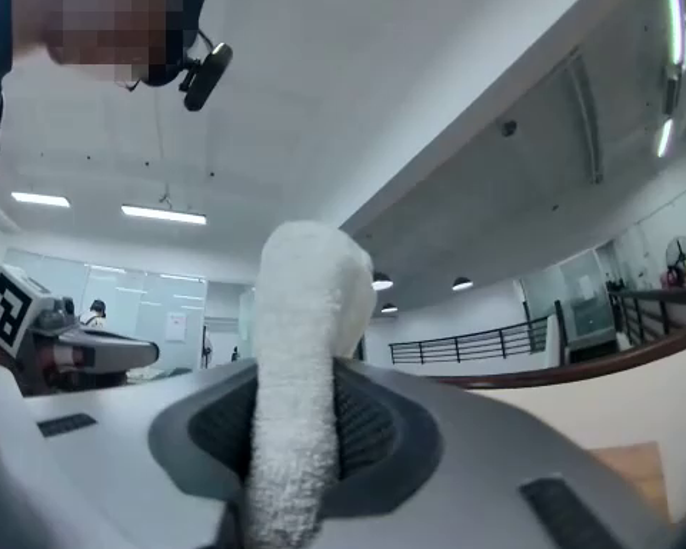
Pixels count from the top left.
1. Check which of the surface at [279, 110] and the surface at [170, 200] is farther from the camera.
The surface at [170, 200]
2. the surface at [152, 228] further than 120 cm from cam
Yep
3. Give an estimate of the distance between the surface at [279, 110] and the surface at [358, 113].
107 cm
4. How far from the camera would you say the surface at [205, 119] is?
180 cm
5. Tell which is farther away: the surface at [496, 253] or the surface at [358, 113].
The surface at [496, 253]
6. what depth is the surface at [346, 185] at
165 cm
